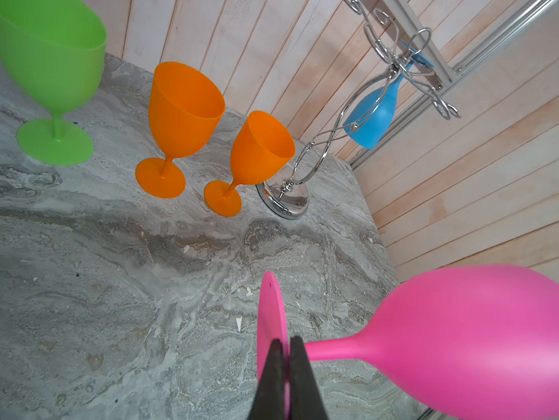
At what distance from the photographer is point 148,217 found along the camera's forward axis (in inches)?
13.87

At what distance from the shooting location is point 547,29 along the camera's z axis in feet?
1.873

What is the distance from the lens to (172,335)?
29.6 cm

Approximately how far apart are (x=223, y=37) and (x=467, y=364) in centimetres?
61.6

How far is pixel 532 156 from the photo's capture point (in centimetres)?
56.3

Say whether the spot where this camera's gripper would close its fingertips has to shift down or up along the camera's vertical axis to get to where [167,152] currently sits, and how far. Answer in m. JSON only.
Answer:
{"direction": "up", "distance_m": 0.126}

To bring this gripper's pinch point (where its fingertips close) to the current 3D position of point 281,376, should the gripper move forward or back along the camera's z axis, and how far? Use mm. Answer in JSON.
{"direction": "back", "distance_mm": 21}

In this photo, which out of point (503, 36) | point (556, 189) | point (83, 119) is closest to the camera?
point (83, 119)

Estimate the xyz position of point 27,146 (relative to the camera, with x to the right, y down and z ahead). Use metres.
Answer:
(-0.318, -0.075, 0.307)

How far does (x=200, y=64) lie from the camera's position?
0.546 m

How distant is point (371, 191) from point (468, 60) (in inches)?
17.49

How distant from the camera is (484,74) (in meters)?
0.660

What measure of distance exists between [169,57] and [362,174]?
0.720 m

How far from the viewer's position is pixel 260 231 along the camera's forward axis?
0.466 metres

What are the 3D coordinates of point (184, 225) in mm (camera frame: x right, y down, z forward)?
(-151, 24, 379)

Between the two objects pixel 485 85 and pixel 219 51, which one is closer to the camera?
pixel 219 51

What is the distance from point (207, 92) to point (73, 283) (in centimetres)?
26.6

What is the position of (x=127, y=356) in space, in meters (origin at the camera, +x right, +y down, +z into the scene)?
(-0.168, 0.153, 0.262)

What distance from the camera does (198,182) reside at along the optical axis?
1.433 feet

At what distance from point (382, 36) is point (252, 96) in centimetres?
35.5

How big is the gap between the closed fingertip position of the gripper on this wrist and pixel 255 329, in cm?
29.7

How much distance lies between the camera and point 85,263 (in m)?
0.282

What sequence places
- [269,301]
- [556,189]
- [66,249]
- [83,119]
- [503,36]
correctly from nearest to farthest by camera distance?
1. [269,301]
2. [66,249]
3. [83,119]
4. [556,189]
5. [503,36]

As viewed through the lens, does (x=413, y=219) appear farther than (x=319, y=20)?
Yes

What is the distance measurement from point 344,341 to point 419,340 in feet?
0.108

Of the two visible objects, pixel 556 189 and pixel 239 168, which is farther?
pixel 556 189

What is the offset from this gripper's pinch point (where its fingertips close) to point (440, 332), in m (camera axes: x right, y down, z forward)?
(0.064, -0.006, 0.001)
